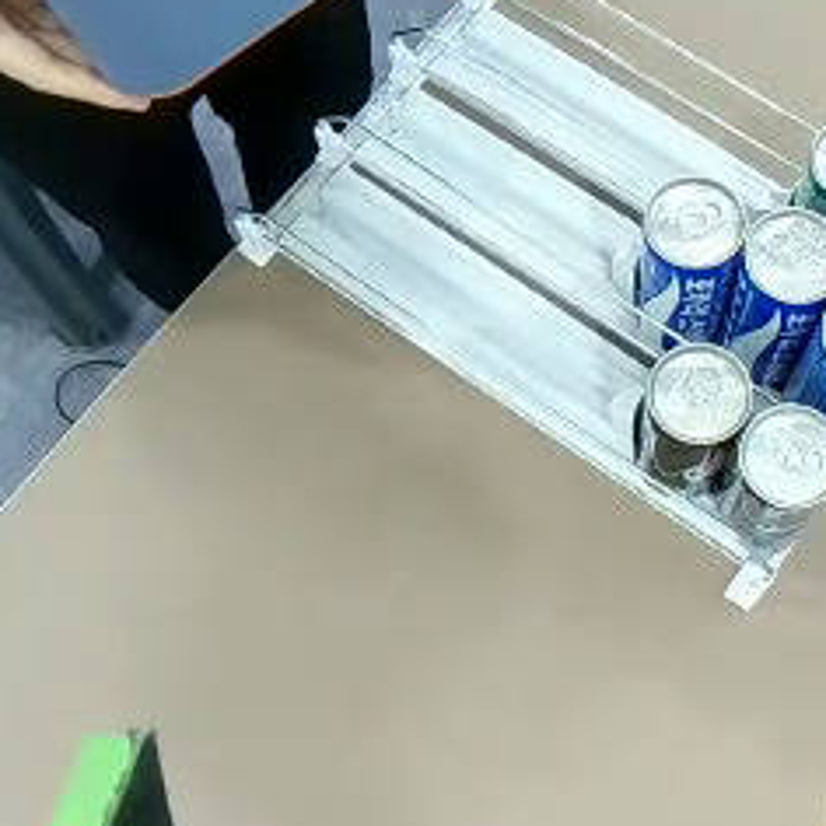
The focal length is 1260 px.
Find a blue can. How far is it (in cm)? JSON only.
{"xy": [792, 250], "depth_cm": 60.5}
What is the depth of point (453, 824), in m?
0.658
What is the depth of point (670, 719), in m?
0.672
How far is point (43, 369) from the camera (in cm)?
171.7
